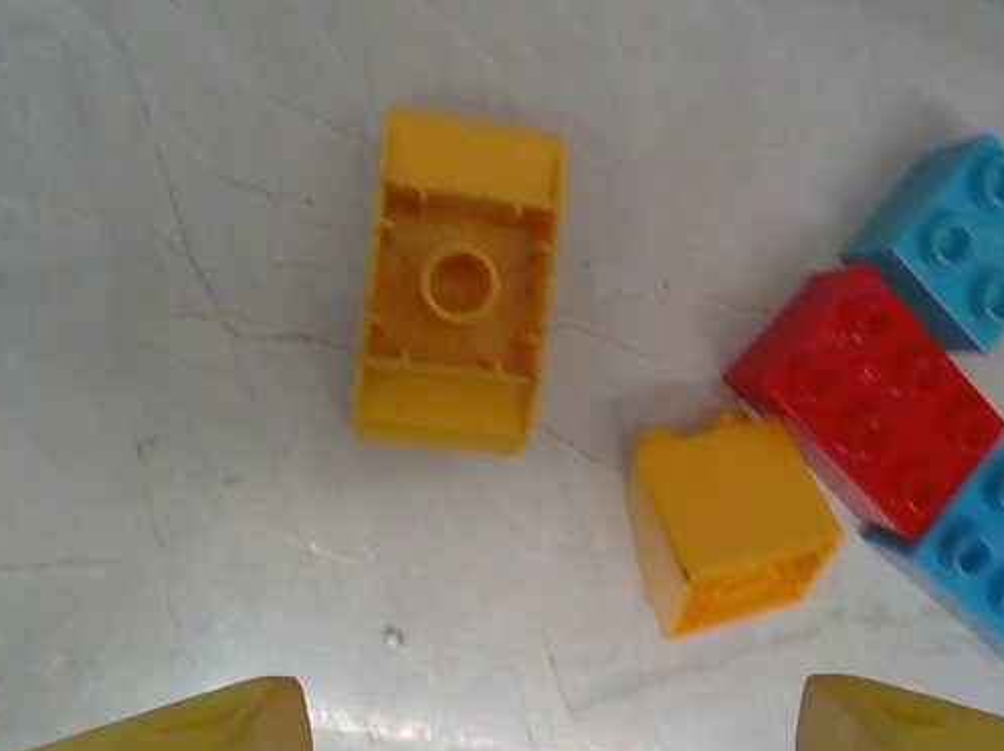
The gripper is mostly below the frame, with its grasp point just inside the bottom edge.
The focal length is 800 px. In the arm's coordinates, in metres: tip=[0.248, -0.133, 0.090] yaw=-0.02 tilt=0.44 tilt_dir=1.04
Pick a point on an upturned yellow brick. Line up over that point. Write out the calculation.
Upturned yellow brick: pixel (459, 277)
Going straight down, the gripper lands at: (468, 566)
Gap right in the picture: about -0.003 m
Gap up in the picture: about 0.057 m
Picture right, in the arm's axes = (cos(yaw), sin(yaw)) = (cos(-0.02), sin(-0.02)) = (1.000, -0.020)
Picture up, in the arm's axes = (-sin(yaw), cos(yaw)) = (0.020, 1.000)
Move = gap right * picture right + gap up * picture up = -0.003 * (1.000, -0.020) + 0.057 * (0.020, 1.000) = (-0.002, 0.057) m
New position = tip + move = (0.248, -0.133) + (-0.002, 0.057) = (0.246, -0.076) m
Distance to move = sqrt((-0.002)^2 + 0.057^2) = 0.057 m
Lined up before the move (within 0.02 m)? 0.057 >= 0.02, so no
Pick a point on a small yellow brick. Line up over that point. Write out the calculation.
Small yellow brick: pixel (730, 523)
Going straight down, the gripper lands at: (468, 566)
Gap right in the picture: about 0.045 m
Gap up in the picture: about 0.013 m
Picture right, in the arm's axes = (cos(yaw), sin(yaw)) = (cos(-0.02), sin(-0.02)) = (1.000, -0.020)
Picture up, in the arm's axes = (-sin(yaw), cos(yaw)) = (0.020, 1.000)
Move = gap right * picture right + gap up * picture up = 0.045 * (1.000, -0.020) + 0.013 * (0.020, 1.000) = (0.045, 0.012) m
New position = tip + move = (0.248, -0.133) + (0.045, 0.012) = (0.293, -0.121) m
Distance to move = sqrt(0.045^2 + 0.012^2) = 0.047 m
Lined up before the move (within 0.02 m)? 0.047 >= 0.02, so no
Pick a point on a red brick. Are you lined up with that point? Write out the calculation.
Red brick: pixel (865, 398)
Going straight down, the gripper lands at: (468, 566)
Gap right in the picture: about 0.075 m
Gap up in the picture: about 0.035 m
Picture right, in the arm's axes = (cos(yaw), sin(yaw)) = (cos(-0.02), sin(-0.02)) = (1.000, -0.020)
Picture up, in the arm's axes = (-sin(yaw), cos(yaw)) = (0.020, 1.000)
Move = gap right * picture right + gap up * picture up = 0.075 * (1.000, -0.020) + 0.035 * (0.020, 1.000) = (0.076, 0.034) m
New position = tip + move = (0.248, -0.133) + (0.076, 0.034) = (0.324, -0.099) m
Distance to move = sqrt(0.076^2 + 0.034^2) = 0.083 m
Lined up (within 0.02 m)? 0.083 >= 0.02, so no
